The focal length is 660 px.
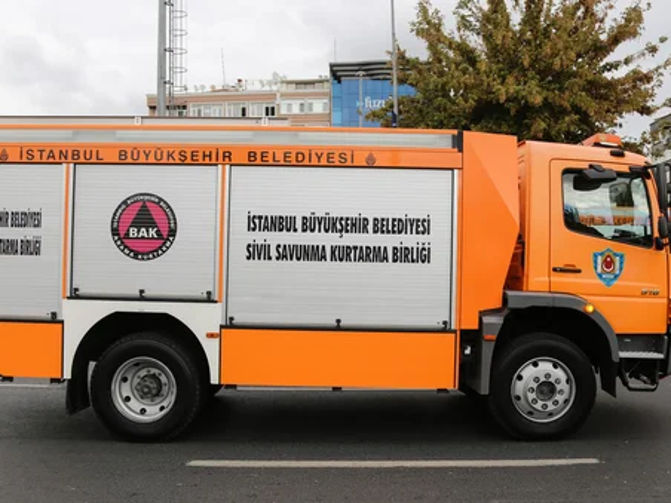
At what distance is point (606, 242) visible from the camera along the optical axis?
19.6ft

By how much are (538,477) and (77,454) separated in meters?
3.69

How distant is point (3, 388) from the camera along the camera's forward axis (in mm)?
8177

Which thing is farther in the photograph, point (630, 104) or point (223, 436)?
point (630, 104)

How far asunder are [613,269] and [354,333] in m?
2.40

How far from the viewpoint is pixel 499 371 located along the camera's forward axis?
572cm

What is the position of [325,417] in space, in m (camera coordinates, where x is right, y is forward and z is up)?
(-0.10, 6.81, -1.71)

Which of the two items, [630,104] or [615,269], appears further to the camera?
[630,104]

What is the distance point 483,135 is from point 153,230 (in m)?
2.96

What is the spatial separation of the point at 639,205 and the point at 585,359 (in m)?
1.52

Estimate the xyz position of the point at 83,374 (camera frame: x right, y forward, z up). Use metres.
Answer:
(-2.27, 5.88, -1.11)

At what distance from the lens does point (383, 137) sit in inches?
225

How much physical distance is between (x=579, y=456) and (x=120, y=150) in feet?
15.3

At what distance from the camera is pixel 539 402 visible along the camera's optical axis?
5.80 m

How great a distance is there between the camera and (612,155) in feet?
20.1

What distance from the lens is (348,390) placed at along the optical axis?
26.5 feet

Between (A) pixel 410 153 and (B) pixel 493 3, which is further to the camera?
(B) pixel 493 3

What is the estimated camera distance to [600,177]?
5917 mm

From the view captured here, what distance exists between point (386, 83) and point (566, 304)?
63908 millimetres

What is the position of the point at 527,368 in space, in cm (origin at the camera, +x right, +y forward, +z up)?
(166, 577, -101)

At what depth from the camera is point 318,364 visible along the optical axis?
564 cm
